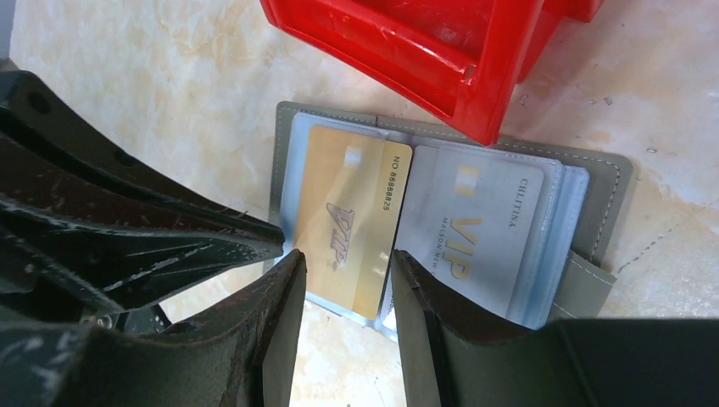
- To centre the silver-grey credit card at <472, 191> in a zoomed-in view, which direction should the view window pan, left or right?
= right
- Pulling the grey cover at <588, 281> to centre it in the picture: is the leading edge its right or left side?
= left
